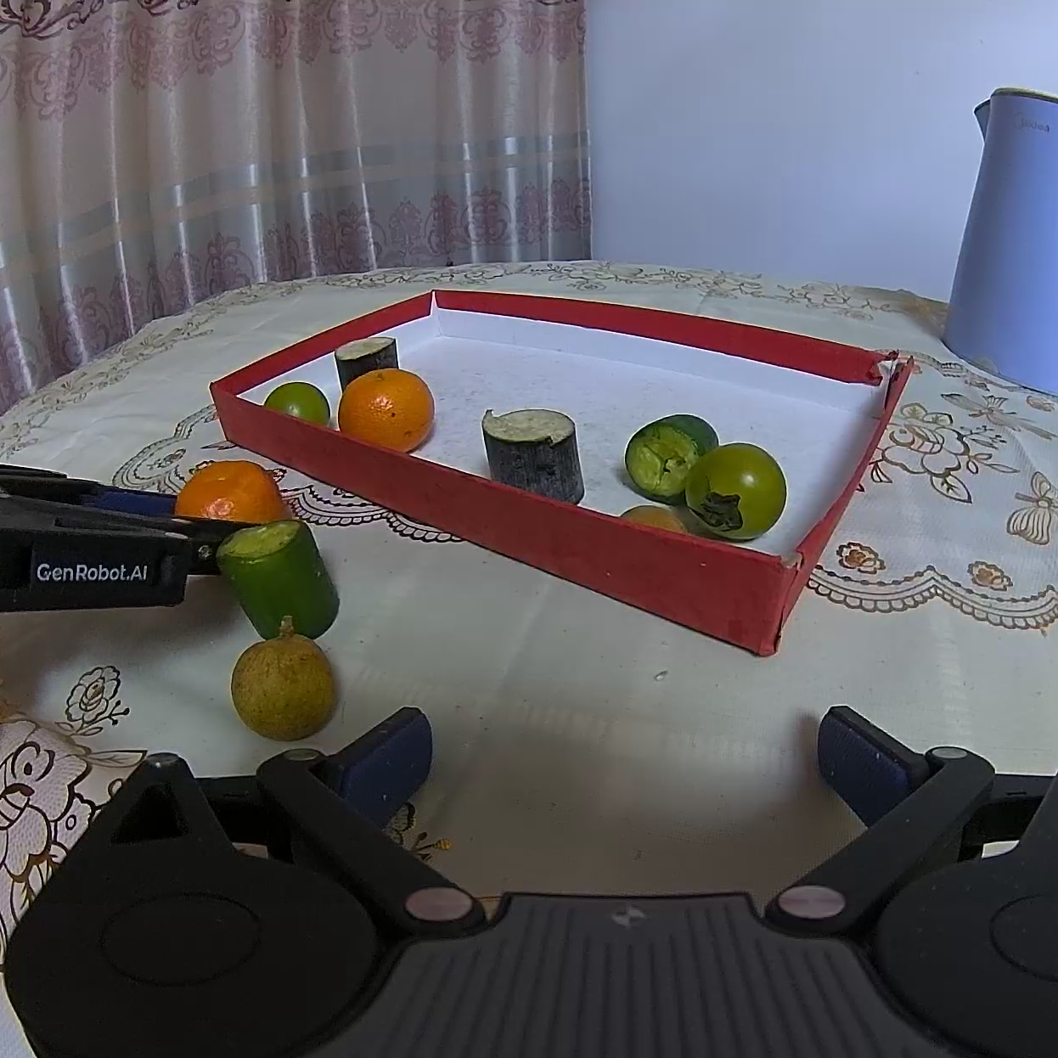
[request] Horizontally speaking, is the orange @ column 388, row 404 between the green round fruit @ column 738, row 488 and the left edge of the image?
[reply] Yes.
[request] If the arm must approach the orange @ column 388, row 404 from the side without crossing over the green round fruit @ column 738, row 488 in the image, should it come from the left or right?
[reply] Left.
